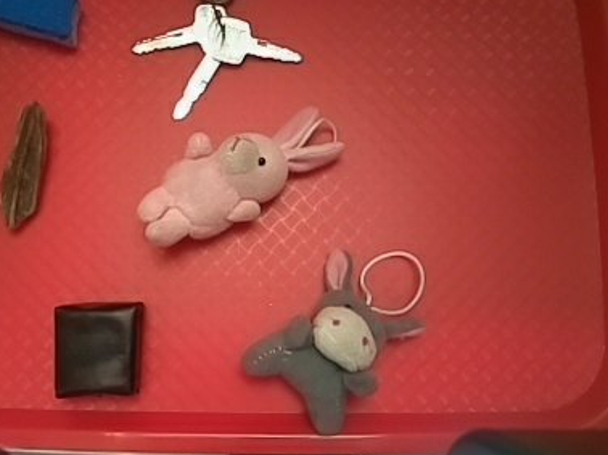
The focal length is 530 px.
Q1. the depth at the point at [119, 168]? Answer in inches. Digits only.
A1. 11.5

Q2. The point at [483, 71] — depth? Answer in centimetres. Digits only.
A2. 33.0

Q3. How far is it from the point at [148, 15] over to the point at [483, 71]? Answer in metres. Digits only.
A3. 0.197

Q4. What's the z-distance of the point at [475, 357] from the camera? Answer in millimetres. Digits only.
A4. 296

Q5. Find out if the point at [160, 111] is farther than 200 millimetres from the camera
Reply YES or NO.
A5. YES

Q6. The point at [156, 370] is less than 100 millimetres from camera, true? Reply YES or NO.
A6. NO

